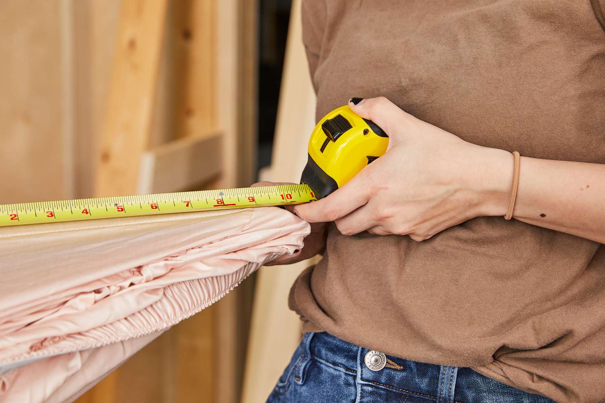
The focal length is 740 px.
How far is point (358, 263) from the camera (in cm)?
62.1
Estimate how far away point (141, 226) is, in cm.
61.2
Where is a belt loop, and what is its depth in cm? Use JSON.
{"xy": [303, 359], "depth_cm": 65.8}
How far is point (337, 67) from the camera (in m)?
0.65
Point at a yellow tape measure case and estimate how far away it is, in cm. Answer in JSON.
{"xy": [341, 150], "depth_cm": 59.0}
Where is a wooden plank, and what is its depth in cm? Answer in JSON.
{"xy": [180, 164], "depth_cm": 110.3}
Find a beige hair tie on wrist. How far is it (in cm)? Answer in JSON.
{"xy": [514, 185], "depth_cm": 55.1}
